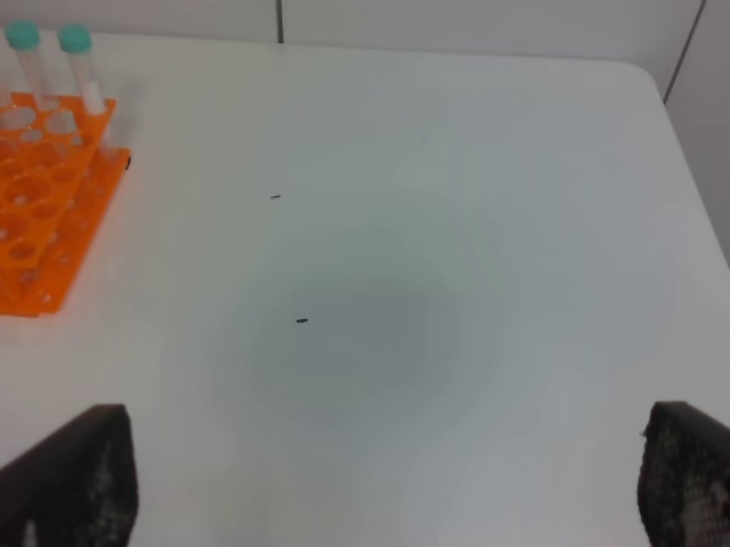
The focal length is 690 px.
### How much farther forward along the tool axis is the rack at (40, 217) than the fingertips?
35.2 centimetres.

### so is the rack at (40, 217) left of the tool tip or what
Yes.

